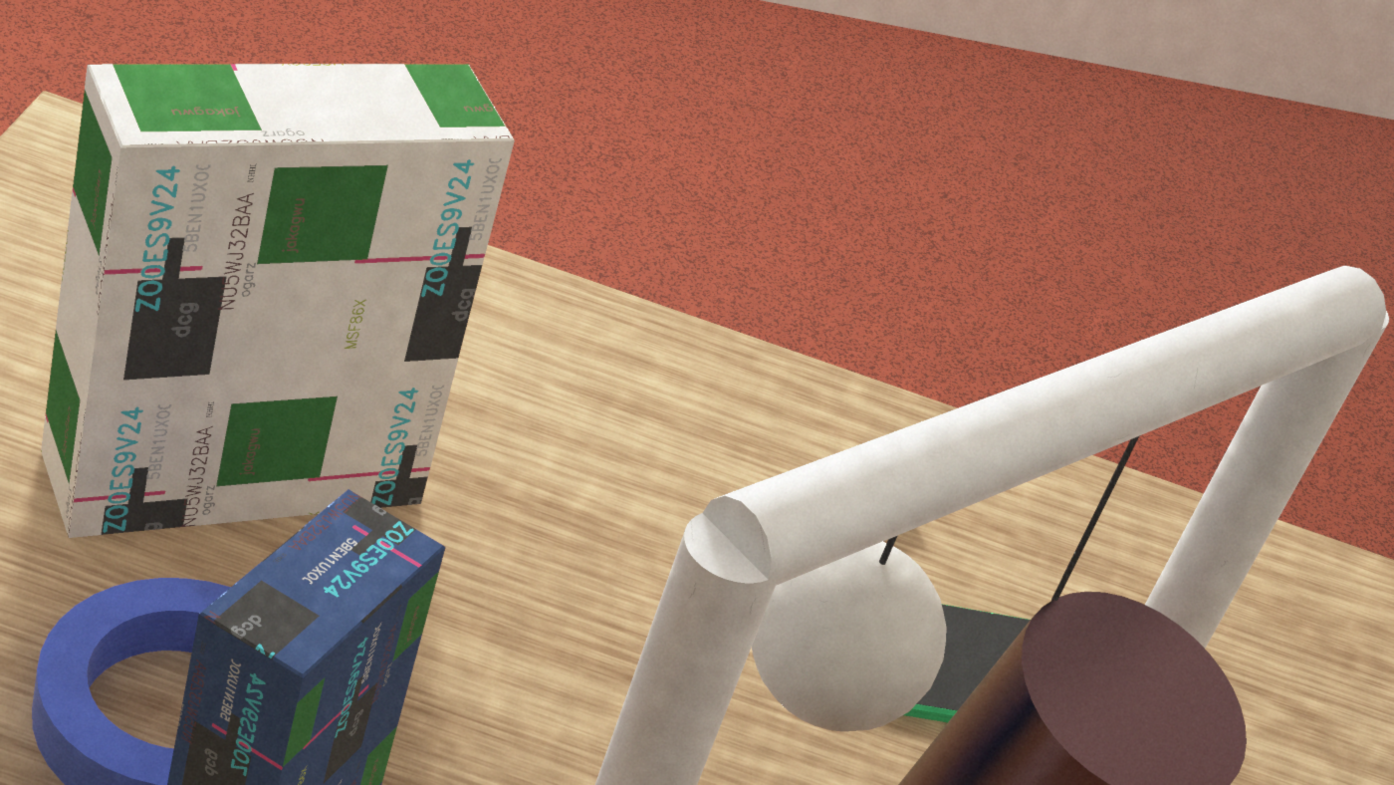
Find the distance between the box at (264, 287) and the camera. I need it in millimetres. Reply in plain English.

Roughly 956 mm.

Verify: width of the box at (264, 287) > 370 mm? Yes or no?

no

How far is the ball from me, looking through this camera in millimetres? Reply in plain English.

The ball sits about 641 mm away.

